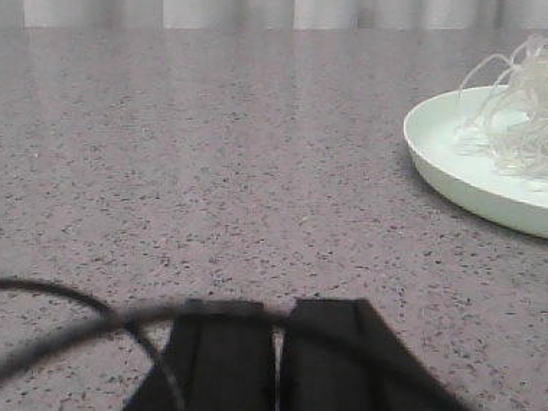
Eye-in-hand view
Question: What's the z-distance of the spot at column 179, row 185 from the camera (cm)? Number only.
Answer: 36.5

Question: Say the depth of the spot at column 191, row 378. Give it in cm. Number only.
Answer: 9.1

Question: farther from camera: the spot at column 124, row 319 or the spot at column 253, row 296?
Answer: spot at column 253, row 296

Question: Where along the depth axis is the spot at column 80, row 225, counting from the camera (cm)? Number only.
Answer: 32.6

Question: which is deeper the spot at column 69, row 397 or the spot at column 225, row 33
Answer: spot at column 225, row 33

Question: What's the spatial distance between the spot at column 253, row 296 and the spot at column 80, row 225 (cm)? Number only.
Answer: 9.9

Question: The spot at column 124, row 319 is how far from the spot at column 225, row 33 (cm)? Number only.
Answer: 57.5

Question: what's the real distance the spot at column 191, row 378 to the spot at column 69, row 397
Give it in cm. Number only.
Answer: 15.0

